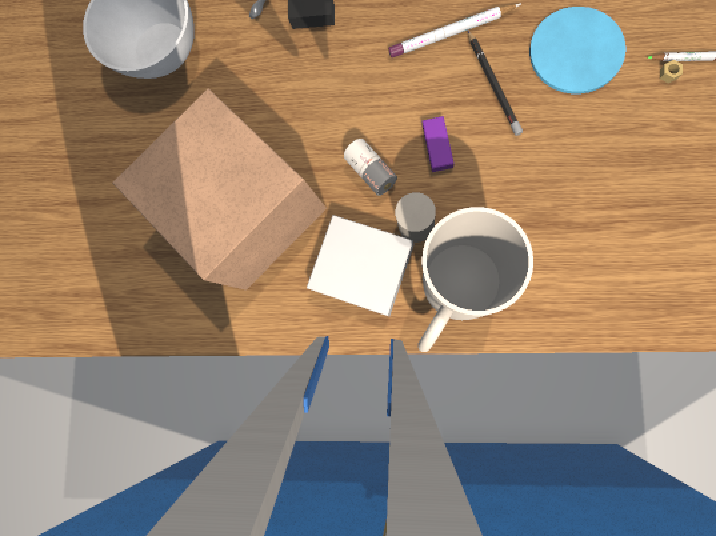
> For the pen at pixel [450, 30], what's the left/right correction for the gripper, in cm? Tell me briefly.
5.9 cm right or so.
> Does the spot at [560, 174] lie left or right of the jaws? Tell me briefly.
My answer: right.
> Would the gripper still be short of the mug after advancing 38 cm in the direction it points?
No
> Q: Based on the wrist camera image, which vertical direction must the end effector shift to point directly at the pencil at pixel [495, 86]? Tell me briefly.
Should be up.
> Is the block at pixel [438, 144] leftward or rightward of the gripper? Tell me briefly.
Right, as far as I can tell.
